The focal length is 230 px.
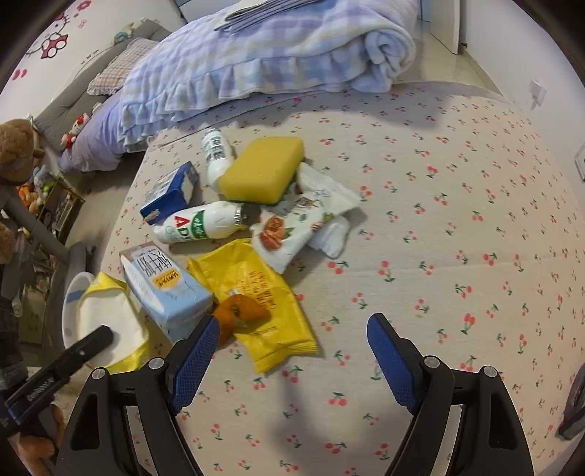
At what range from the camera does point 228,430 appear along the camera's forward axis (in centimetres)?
15.7

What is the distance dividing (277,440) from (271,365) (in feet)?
0.240

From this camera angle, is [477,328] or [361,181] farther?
[361,181]

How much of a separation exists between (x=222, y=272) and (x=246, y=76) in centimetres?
25.5

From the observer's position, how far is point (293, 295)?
0.579 ft

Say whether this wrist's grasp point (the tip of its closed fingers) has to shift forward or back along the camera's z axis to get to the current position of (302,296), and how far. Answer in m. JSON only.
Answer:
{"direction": "forward", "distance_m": 0.058}

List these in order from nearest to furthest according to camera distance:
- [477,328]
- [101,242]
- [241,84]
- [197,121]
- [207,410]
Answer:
[477,328] → [207,410] → [241,84] → [197,121] → [101,242]

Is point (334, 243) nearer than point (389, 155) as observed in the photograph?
Yes

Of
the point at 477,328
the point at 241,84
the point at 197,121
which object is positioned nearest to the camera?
the point at 477,328

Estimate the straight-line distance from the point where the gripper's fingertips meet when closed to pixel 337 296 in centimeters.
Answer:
6.2

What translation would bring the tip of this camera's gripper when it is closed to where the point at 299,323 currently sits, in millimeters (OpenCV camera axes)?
(3, 13, 35)

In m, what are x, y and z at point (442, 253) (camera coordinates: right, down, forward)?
(0.131, -0.004, 0.168)

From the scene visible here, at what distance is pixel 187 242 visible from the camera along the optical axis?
0.784ft

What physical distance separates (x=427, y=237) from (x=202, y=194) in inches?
10.10

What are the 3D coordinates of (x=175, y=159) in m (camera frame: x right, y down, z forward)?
(-0.196, -0.163, 0.310)

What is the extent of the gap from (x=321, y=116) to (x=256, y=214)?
179 millimetres

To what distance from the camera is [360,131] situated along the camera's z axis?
9.30 inches

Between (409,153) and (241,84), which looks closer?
(409,153)

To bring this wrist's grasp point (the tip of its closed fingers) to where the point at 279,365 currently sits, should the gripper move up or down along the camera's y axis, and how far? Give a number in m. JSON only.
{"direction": "down", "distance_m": 0.052}

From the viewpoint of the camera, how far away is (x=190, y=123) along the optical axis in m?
0.326

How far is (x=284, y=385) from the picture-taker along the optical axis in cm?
16.5

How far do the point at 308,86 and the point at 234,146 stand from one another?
0.135 metres

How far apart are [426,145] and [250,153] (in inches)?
7.95

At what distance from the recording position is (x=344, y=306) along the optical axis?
0.579ft

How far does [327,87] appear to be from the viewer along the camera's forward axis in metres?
0.248

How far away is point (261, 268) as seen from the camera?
18.6 centimetres

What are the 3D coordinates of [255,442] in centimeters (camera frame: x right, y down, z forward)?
(-3.5, 16.4, 14.8)
